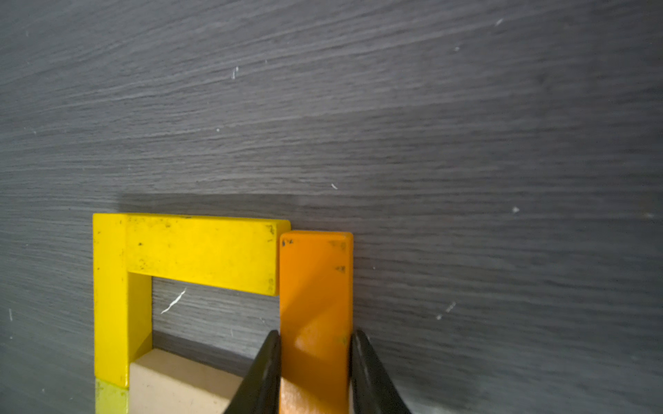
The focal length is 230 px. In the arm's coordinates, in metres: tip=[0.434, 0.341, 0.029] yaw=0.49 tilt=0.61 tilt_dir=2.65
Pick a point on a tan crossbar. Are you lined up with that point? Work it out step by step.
Tan crossbar: at (172, 380)
Where the gripper would land if lowered vertically: (322, 340)
Gap right in the image: about -0.079 m
Gap up in the image: about -0.031 m
Image right, in the arm's axes = (cos(yaw), sin(yaw)) = (cos(0.49), sin(0.49)) = (0.882, 0.471)
Image up, in the arm's axes = (-sin(yaw), cos(yaw)) = (-0.471, 0.882)
Move = gap right * image right + gap up * image up = -0.079 * (0.882, 0.471) + (-0.031) * (-0.471, 0.882) = (-0.055, -0.065) m
Target = tip + move = (0.434, 0.341) + (-0.055, -0.065) = (0.379, 0.276) m
Distance to move = sqrt((-0.055)^2 + (-0.065)^2) = 0.085 m
Lined up (within 0.02 m)? 0.085 >= 0.02, so no
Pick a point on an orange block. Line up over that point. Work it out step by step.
Orange block: at (315, 287)
Where the gripper would land if lowered vertically: (322, 340)
Gap right in the image: about 0.002 m
Gap up in the image: about 0.024 m
Image right, in the arm's axes = (cos(yaw), sin(yaw)) = (cos(0.49), sin(0.49)) = (0.882, 0.471)
Image up, in the arm's axes = (-sin(yaw), cos(yaw)) = (-0.471, 0.882)
Move = gap right * image right + gap up * image up = 0.002 * (0.882, 0.471) + 0.024 * (-0.471, 0.882) = (-0.010, 0.022) m
Target = tip + move = (0.434, 0.341) + (-0.010, 0.022) = (0.424, 0.363) m
Distance to move = sqrt((-0.010)^2 + 0.022^2) = 0.024 m
Lined up to begin with (within 0.02 m)? 0.024 >= 0.02, so no
